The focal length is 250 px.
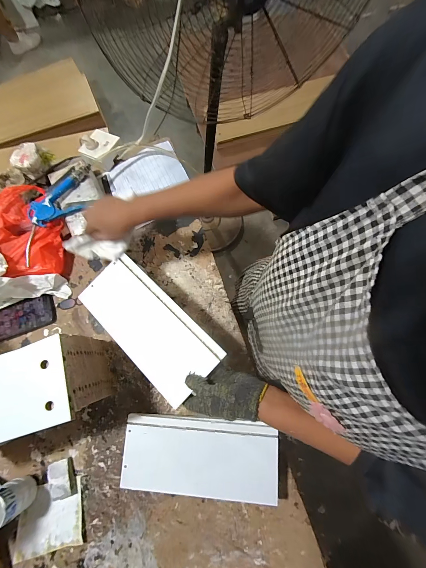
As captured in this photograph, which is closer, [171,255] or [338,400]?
[338,400]

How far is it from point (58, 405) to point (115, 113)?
6.213 feet

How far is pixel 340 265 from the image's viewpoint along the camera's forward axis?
21.5 centimetres

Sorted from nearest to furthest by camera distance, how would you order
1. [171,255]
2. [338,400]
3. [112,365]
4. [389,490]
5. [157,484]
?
1. [338,400]
2. [389,490]
3. [157,484]
4. [112,365]
5. [171,255]

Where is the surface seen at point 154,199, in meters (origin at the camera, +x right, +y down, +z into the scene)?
(-0.104, -0.147, 0.457)

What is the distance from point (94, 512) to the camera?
0.487 metres

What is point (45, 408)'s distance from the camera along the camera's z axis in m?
0.373

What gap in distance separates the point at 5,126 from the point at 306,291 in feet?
5.782

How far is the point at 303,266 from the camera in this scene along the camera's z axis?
0.852 feet

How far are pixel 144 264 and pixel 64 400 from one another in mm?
347

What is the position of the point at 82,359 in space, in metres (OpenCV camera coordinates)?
(-0.245, 0.143, 0.468)

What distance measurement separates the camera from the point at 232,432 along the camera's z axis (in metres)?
0.475

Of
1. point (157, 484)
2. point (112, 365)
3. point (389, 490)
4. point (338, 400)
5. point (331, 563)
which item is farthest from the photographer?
point (331, 563)

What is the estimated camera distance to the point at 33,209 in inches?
23.48

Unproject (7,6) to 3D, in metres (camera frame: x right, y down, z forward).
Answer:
(-1.321, -1.774, 1.725)

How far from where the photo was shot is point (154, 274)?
62.5 centimetres

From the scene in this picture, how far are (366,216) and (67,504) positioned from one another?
2.338 feet

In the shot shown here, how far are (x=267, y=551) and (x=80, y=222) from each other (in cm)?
79.3

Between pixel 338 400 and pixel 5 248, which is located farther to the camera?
pixel 5 248

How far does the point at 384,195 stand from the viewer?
18.2cm

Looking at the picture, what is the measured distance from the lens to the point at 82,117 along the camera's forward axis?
1.320 metres

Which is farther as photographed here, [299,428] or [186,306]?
[186,306]

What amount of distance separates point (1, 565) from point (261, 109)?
127.9 cm
